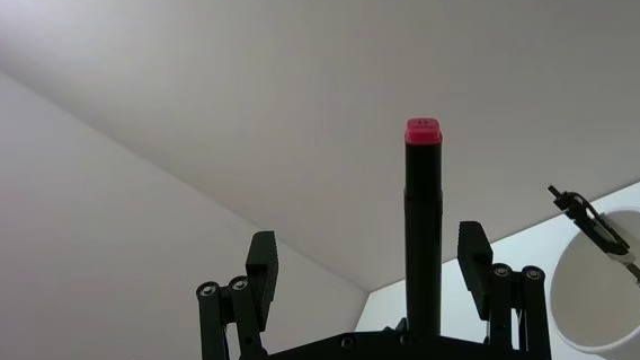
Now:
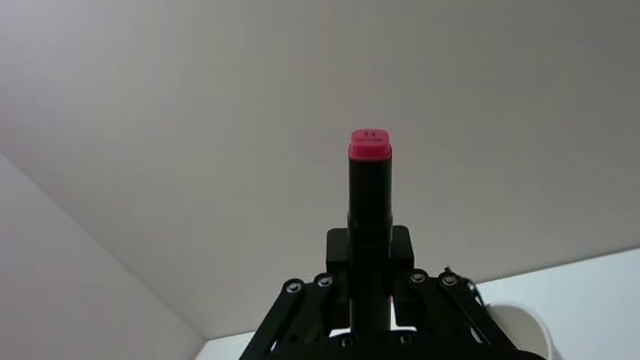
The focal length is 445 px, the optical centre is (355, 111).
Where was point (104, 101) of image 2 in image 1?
[219, 111]
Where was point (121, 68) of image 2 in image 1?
[222, 80]
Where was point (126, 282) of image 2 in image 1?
[285, 258]
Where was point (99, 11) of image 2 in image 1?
[190, 37]
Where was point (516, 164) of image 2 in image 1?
[609, 67]
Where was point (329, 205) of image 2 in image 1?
hidden
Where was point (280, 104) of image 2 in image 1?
[361, 73]
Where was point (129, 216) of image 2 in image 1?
[270, 202]
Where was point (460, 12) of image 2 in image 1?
out of view
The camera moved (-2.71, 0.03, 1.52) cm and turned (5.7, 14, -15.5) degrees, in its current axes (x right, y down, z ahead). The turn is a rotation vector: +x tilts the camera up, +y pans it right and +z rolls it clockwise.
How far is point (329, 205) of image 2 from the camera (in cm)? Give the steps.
Match in image 1: hidden, so can't triangulate
Depth: about 51.0 cm
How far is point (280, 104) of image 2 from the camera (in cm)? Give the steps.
Match in image 1: (361, 73)
Lens distortion: small
With the camera's turn undone = (361, 73) rotated by (-5.7, -14, 15.5) degrees = (256, 105)
Parallax in x = 256 - 280 = -24 px
Pixels from centre = 256 - 355 = -99 px
Depth = (focal length * move right - pixels from centre * move ahead) / parallax = (445 * (-2.71) - (-99) * 1.52) / (-24) = (-1205.95 - (-150.48)) / (-24) = -1055.47 / (-24) = 44.0 cm
